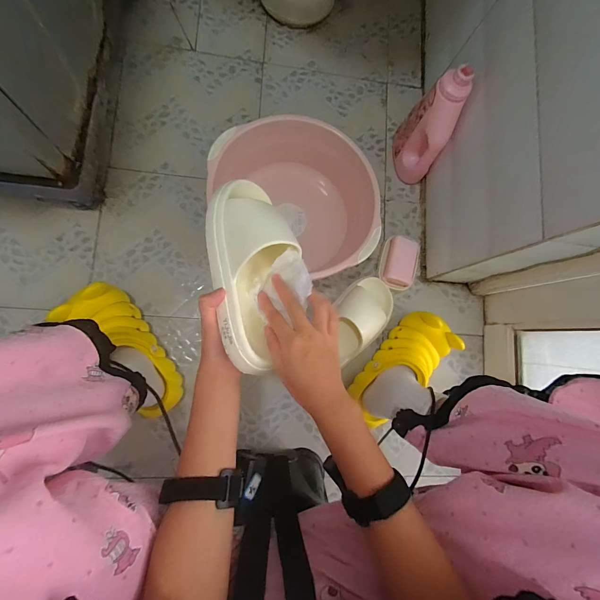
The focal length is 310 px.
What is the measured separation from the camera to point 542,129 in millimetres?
422

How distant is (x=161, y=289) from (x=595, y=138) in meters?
0.69

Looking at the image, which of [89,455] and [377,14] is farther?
[377,14]

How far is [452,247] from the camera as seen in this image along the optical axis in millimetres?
611

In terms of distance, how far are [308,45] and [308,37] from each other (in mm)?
18

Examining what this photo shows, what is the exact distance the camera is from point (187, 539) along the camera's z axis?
28.6 cm

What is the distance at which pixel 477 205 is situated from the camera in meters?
0.55

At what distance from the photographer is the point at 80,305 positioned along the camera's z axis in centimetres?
50.6

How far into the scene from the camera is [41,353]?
0.32 metres

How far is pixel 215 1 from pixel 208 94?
22.6 centimetres

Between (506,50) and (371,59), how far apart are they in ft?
1.12

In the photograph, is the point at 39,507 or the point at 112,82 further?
the point at 112,82

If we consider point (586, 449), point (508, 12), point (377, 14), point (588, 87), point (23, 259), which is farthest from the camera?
point (377, 14)

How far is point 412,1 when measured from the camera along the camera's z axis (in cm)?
76.0

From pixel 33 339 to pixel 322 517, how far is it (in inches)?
15.53

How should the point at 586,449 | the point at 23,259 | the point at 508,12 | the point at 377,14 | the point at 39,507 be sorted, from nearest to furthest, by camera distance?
1. the point at 39,507
2. the point at 586,449
3. the point at 508,12
4. the point at 23,259
5. the point at 377,14

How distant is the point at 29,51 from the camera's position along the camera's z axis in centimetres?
40.9

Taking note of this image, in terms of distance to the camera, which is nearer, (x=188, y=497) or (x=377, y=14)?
(x=188, y=497)

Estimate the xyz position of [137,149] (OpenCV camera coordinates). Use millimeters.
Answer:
(-339, -314, 648)

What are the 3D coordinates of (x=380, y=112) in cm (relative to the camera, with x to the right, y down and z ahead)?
(19.0, -44.4, 73.6)

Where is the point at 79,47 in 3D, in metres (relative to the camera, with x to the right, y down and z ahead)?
(-0.360, -0.412, 0.507)

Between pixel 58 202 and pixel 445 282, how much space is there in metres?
0.82

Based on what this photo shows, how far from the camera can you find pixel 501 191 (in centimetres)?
49.0
